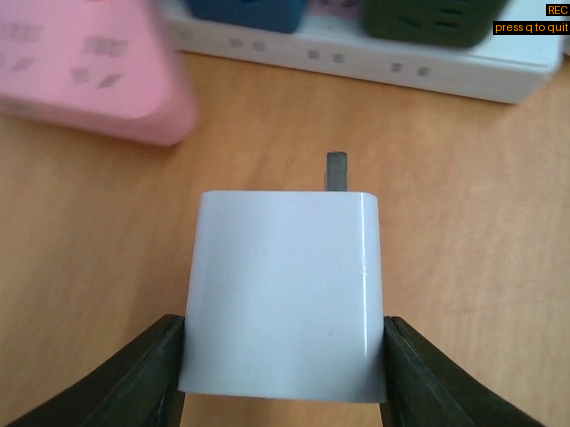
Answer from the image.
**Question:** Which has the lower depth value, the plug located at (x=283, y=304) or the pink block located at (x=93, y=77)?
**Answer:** plug

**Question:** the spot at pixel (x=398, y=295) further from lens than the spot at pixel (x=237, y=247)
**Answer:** Yes.

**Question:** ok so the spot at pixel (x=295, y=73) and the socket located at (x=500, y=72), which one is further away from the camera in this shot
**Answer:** spot at pixel (x=295, y=73)

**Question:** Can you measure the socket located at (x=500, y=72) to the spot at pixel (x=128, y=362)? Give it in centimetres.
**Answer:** 18.0

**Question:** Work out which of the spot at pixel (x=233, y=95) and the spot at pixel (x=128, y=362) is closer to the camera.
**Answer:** spot at pixel (x=128, y=362)

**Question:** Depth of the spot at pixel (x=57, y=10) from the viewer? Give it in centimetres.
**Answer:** 14.7

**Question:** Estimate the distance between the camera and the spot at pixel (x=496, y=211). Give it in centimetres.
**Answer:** 16.9

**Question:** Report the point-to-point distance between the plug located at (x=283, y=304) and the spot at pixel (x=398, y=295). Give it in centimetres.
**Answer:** 9.6

